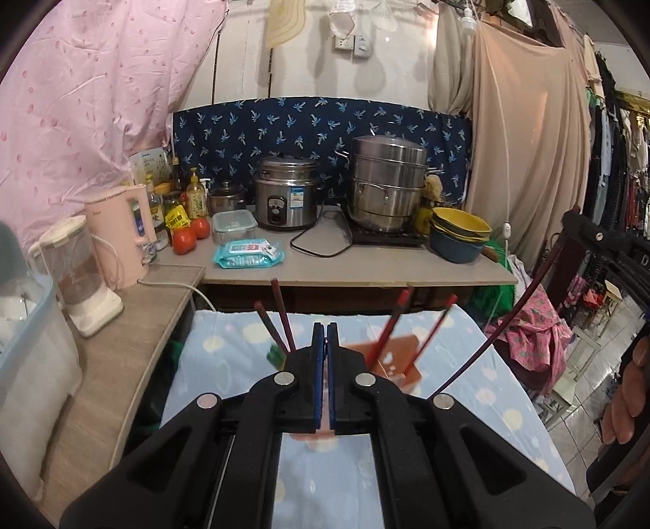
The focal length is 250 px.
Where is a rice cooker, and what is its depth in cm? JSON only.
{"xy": [287, 180], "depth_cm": 82.9}
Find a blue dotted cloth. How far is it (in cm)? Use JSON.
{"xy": [326, 478], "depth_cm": 25.3}
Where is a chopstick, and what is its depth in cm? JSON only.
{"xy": [405, 296], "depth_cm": 30.6}
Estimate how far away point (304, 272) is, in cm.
68.9
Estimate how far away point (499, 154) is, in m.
0.897
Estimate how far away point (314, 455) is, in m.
0.286
